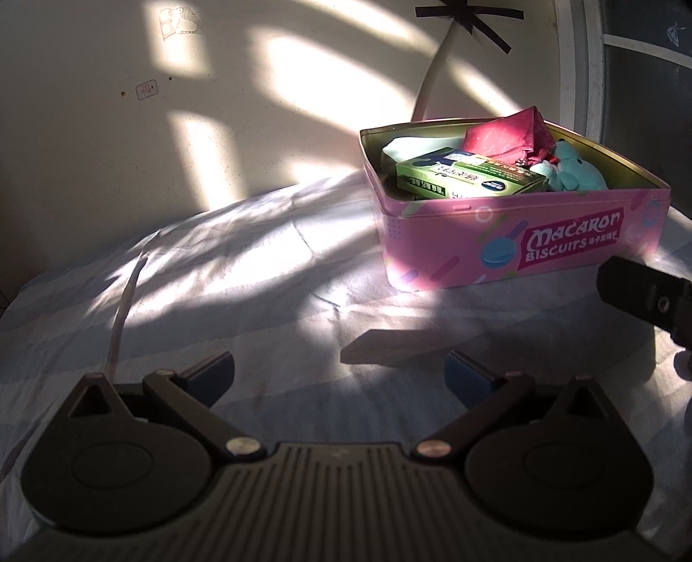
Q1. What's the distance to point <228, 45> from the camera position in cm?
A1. Roughly 34.5 centimetres.

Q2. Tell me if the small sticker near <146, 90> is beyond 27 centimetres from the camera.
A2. yes

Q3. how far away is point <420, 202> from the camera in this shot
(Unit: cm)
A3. That's 19.7 centimetres.

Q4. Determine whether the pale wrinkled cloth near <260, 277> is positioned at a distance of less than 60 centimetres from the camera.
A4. yes

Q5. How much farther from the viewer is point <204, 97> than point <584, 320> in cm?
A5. About 20.1 centimetres.

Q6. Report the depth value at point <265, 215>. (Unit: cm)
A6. Roughly 40.6 centimetres.

